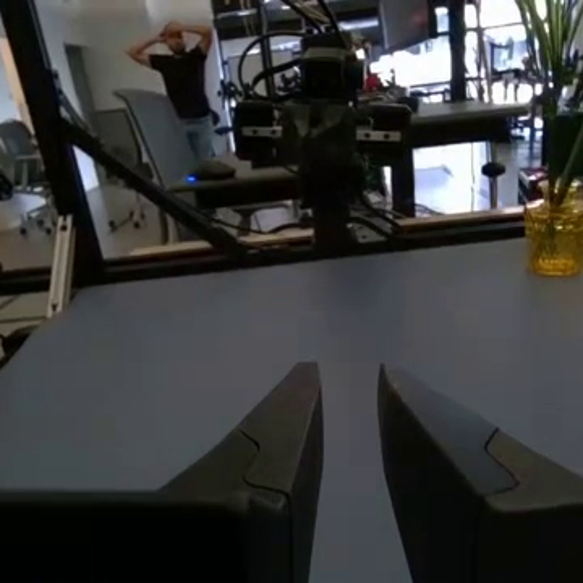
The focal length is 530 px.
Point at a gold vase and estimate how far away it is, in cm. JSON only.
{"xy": [559, 225], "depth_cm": 58.4}
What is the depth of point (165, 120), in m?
1.694
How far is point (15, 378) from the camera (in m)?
0.515
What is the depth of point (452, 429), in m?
0.074
